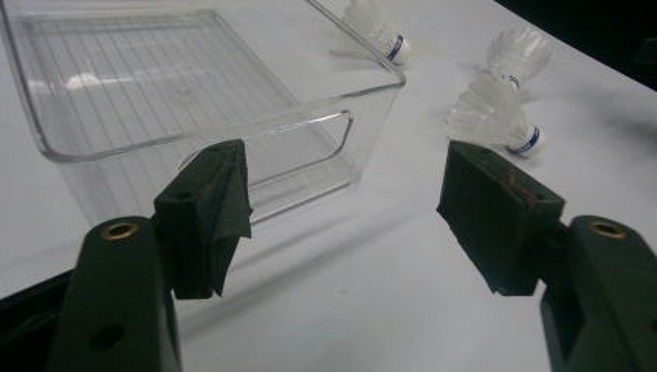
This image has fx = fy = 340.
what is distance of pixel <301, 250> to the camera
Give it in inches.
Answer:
7.3 inches.
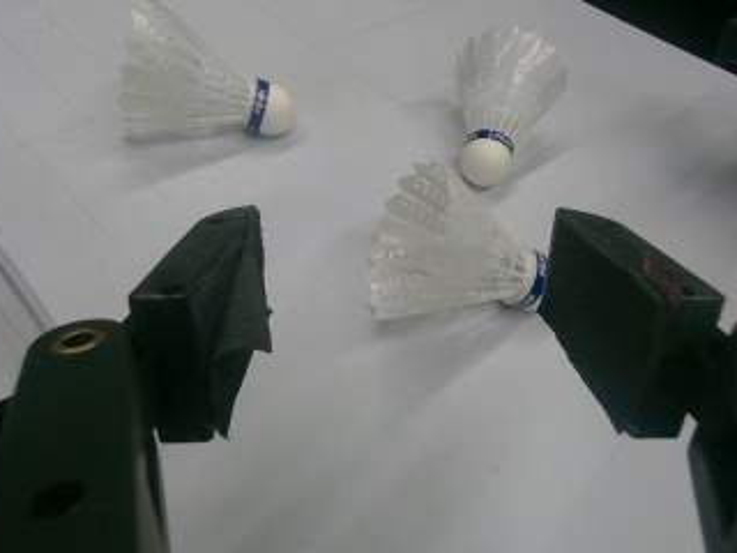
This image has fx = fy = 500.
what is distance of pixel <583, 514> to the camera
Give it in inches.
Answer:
6.7 inches.
